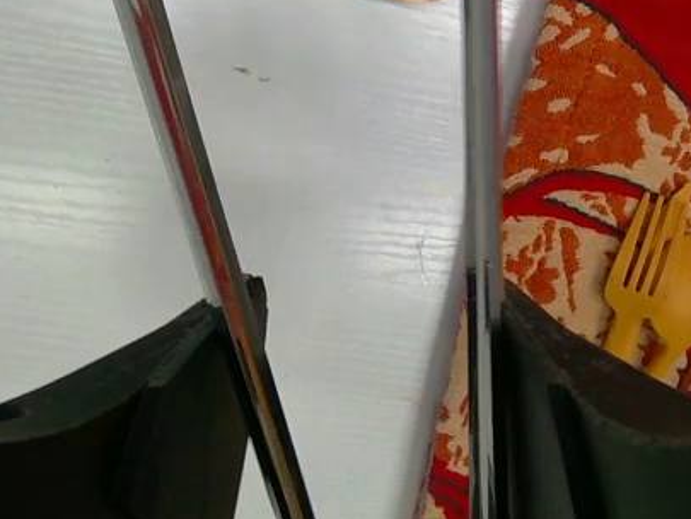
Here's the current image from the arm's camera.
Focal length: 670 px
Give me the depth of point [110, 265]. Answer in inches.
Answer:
approx. 9.2 inches
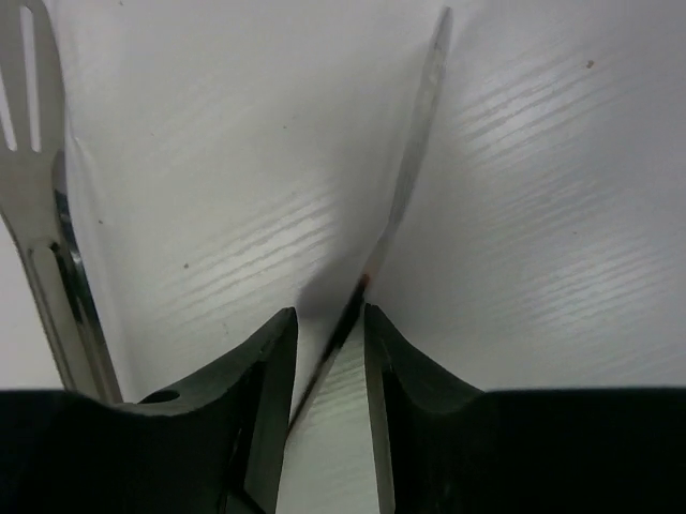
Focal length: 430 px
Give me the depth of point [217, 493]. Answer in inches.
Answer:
approx. 2.6 inches
